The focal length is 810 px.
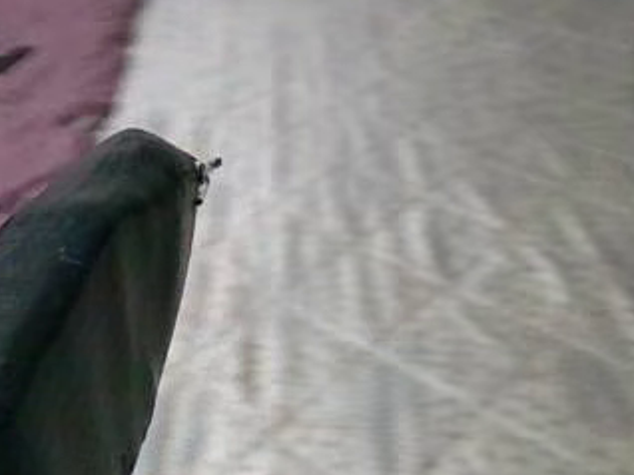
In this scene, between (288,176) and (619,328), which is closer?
(619,328)

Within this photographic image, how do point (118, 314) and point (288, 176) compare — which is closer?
point (118, 314)

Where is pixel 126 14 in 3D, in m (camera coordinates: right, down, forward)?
(-0.272, -0.319, 1.169)

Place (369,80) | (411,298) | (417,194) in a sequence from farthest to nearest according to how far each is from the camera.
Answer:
(369,80) → (417,194) → (411,298)

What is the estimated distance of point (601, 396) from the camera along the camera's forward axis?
0.58m

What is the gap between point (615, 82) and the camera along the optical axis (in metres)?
0.98

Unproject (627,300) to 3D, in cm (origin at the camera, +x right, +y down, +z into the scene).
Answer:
(25.7, 5.3, 66.3)

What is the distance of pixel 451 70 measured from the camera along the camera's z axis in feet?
3.33

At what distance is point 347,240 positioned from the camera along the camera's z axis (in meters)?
0.74

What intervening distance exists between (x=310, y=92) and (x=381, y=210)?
260mm

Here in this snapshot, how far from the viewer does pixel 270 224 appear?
30.26 inches

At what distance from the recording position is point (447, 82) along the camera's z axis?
3.249 feet

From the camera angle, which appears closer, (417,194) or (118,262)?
(118,262)

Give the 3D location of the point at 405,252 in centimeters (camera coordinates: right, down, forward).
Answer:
(8.0, 1.3, 72.7)

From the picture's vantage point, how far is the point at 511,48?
107.1cm

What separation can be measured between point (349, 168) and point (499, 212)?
0.539ft

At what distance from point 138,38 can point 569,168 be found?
62.5 cm

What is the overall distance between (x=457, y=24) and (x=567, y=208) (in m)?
0.47

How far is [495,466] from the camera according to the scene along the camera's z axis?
0.54m

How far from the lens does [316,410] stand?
59.1cm

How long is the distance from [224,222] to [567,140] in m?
0.38

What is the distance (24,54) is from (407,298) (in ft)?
2.14

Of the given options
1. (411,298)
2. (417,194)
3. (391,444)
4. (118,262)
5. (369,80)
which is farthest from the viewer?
(369,80)
